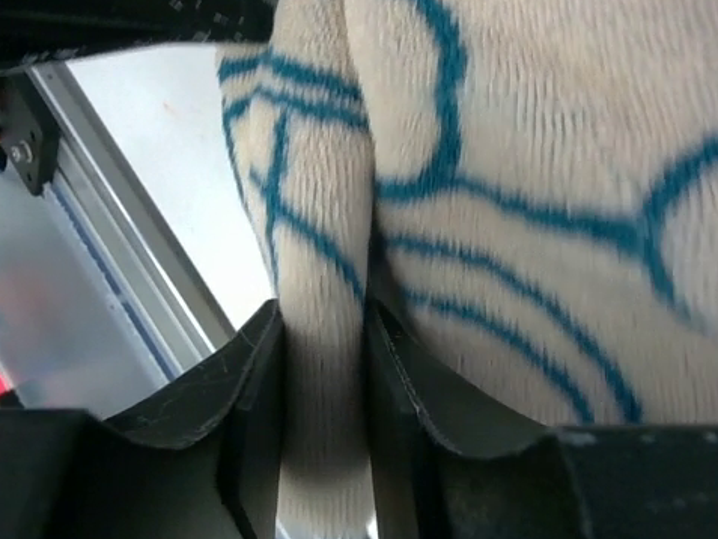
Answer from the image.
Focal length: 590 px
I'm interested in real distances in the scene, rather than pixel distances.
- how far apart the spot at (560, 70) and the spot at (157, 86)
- 181 mm
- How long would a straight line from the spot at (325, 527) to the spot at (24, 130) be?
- 300 mm
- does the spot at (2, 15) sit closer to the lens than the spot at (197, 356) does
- yes
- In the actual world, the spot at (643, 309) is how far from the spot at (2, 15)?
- 142 mm
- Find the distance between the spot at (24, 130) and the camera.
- 327 mm
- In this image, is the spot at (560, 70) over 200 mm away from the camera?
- no
